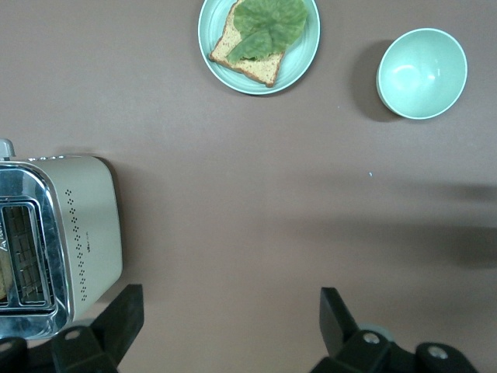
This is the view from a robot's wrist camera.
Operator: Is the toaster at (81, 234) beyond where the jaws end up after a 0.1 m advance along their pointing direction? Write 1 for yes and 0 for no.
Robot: 1
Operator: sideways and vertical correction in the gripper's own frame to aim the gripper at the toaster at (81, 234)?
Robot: 23.6 cm to the left, 2.6 cm down
